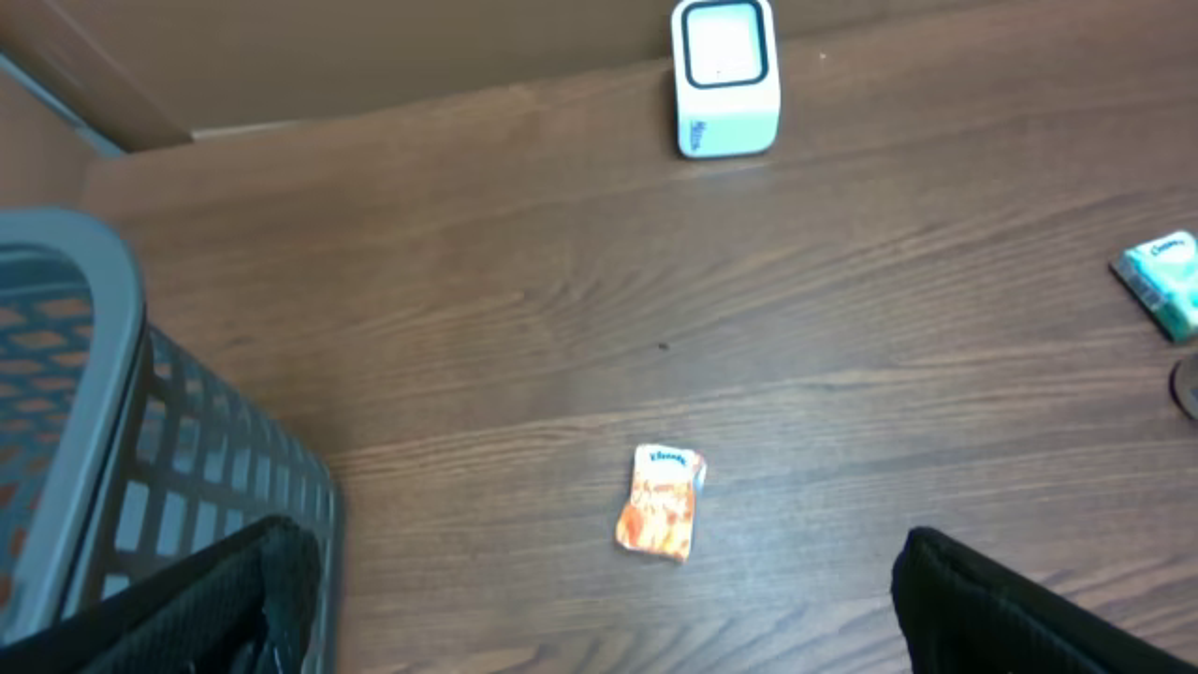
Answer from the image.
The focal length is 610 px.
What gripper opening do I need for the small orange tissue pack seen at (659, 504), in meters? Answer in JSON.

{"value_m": 0.047}

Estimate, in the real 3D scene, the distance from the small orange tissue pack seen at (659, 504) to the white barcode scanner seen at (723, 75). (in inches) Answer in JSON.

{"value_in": 14.5}

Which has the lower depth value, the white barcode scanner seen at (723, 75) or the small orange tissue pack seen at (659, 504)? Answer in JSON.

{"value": "small orange tissue pack"}

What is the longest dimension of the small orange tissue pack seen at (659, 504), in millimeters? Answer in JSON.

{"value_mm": 73}

